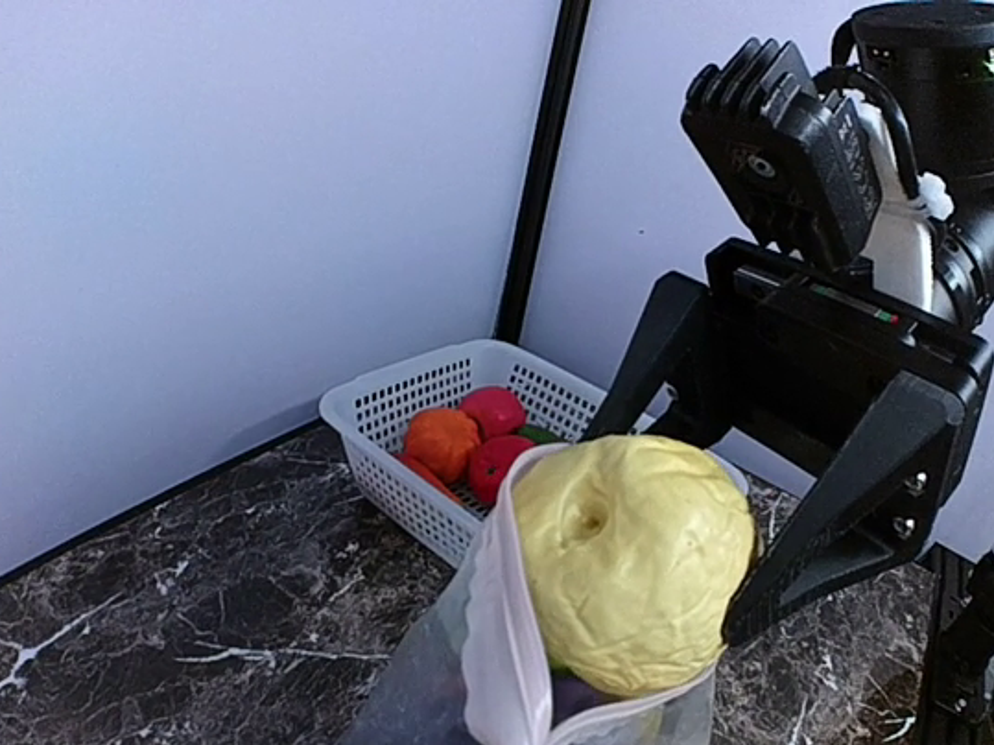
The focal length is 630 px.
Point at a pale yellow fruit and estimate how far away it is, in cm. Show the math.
Pixel: (637, 526)
Edges: (612, 437), (673, 684)
Size in the image = √((673 − 612)² + (684 − 437)²) = 254 px
Physical size ≈ 6.2 cm
Distance from the camera = focal length × physical size / size in the image = 630 × 6.2 / 254 = 15.4 cm
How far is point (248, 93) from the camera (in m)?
0.470
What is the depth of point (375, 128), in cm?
61.2
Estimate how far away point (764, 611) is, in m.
0.147
